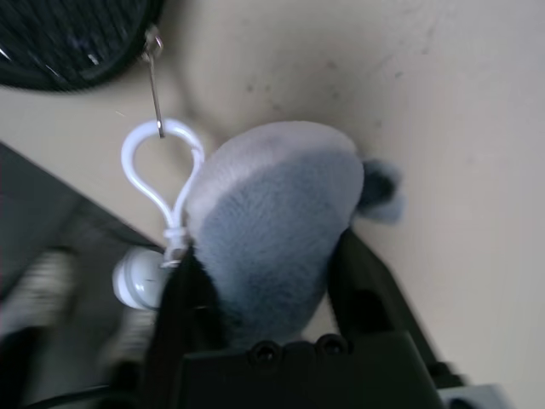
[request] What's the depth of the surface at x=165, y=181 in this frame (cm)?
[reply] about 19.7 centimeters
[request] What's the distance to the surface at x=405, y=224 from the camera position (cm)?
[reply] about 19.9 centimeters
[request] For this image, determine the depth of the surface at x=412, y=193. Answer in cm.
[reply] about 19.1 centimeters
[request] What's the range from the camera to the surface at x=164, y=185 (cm)?
[reply] about 19.8 centimeters
[request] I'm wondering how far the surface at x=164, y=185 is from the surface at x=412, y=193. Answer in cm.
[reply] about 14.4 centimeters
